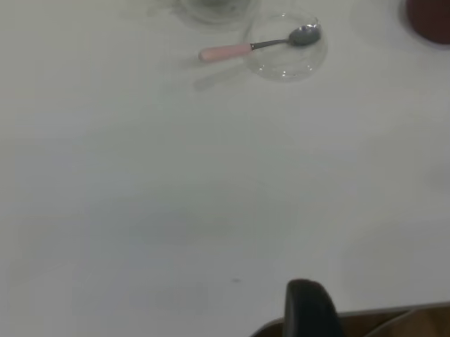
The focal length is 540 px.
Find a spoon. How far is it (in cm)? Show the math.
Pixel: (305, 36)
Opposite edges: (201, 60), (320, 31)
Span in pixels = sqrt((320 - 201)^2 + (60 - 31)^2) = 122 px
Real span ≈ 13.2 cm
Distance from the camera = focal length * real span / span in pixels = 540 * 13.2 / 122 = 58.4 cm
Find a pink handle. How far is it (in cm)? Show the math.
Pixel: (218, 53)
Opposite edges: (198, 56), (251, 49)
Span in pixels = sqrt((251 - 198)^2 + (56 - 49)^2) = 53 px
Real span ≈ 5.7 cm
Distance from the camera = focal length * real span / span in pixels = 540 * 5.7 / 53 = 58.1 cm
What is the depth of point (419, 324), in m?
1.17
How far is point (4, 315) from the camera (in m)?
0.47
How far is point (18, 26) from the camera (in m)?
0.60
